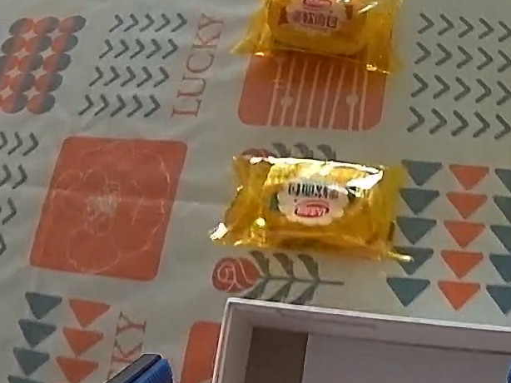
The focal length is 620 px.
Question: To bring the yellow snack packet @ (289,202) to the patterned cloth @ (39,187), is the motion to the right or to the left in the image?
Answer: left

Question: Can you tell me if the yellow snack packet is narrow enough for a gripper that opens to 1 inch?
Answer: No.

